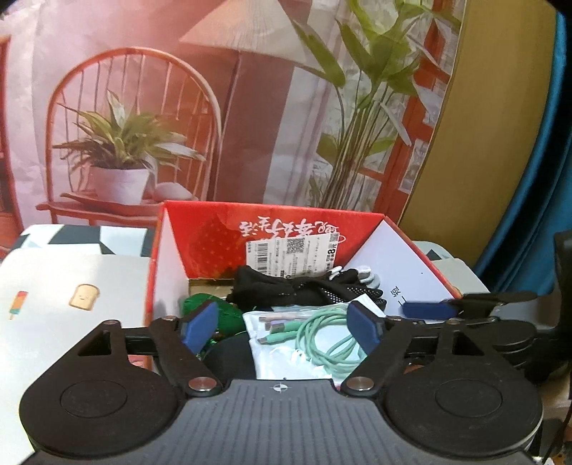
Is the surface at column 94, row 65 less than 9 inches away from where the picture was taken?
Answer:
no
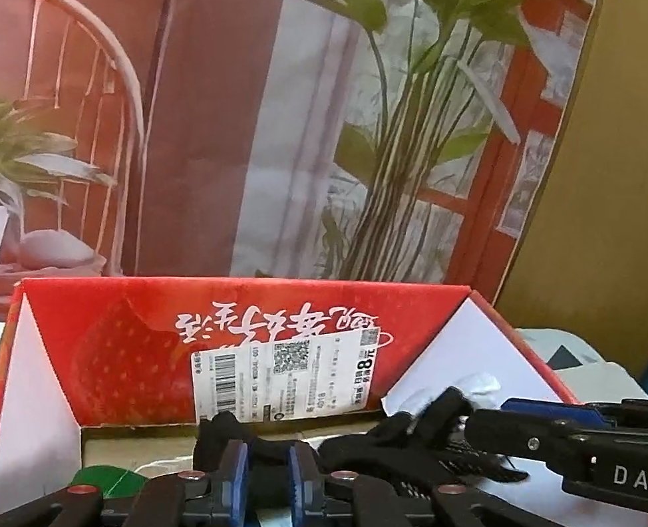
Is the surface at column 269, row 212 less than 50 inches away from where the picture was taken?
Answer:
yes
